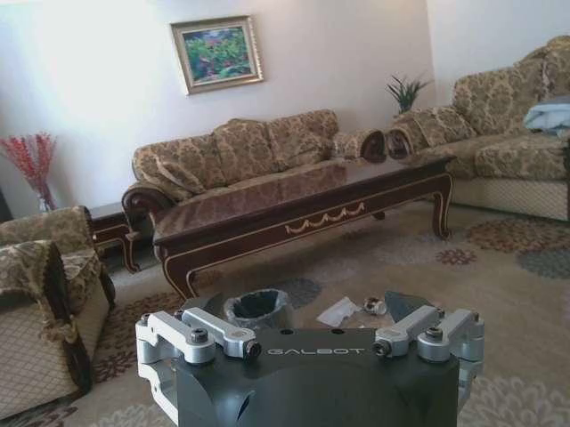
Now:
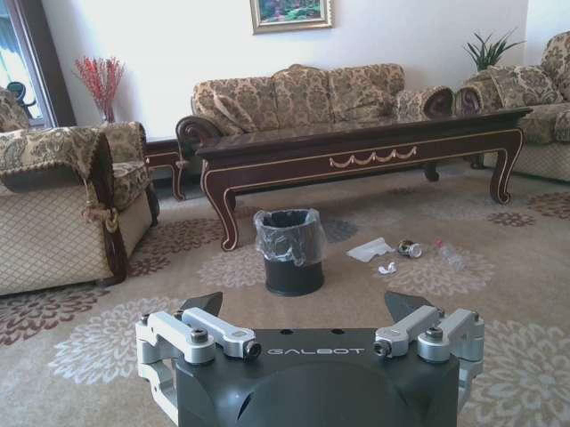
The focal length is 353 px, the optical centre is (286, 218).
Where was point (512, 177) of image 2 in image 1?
[449, 211]
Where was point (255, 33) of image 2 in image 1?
[190, 93]
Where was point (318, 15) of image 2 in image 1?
[249, 71]
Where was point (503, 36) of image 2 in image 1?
[416, 76]
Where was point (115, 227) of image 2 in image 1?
[75, 336]
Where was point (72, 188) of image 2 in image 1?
[22, 306]
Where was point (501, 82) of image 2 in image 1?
[424, 123]
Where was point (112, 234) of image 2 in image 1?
[73, 345]
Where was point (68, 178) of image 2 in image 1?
[17, 300]
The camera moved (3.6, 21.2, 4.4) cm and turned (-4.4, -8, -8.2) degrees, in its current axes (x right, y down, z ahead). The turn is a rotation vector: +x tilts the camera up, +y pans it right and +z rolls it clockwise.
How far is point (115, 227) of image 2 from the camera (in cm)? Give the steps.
In image 1: (75, 336)
Lens distortion: small
With the camera's turn undone = (75, 336) rotated by (4.4, 8, 8.2) degrees = (129, 275)
Disparity in y = 275 - 227 = 48 px
Pixels from centre = 275 - 218 = 57 px
Depth = (focal length * move down - pixels from centre * move ahead) / disparity = (353 * 21.2 - 57 * 4.4) / 48 = (7483.6 - 250.8) / 48 = 7232.8 / 48 = 150.7 cm
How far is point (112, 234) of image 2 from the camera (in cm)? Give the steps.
In image 1: (73, 345)
Lens distortion: small
With the camera's turn undone = (73, 345) rotated by (4.4, 8, 8.2) degrees = (126, 282)
Disparity in y = 282 - 234 = 48 px
Pixels from centre = 282 - 218 = 64 px
Depth = (focal length * move down - pixels from centre * move ahead) / disparity = (353 * 21.2 - 64 * 4.4) / 48 = (7483.6 - 281.6) / 48 = 7202 / 48 = 150.0 cm
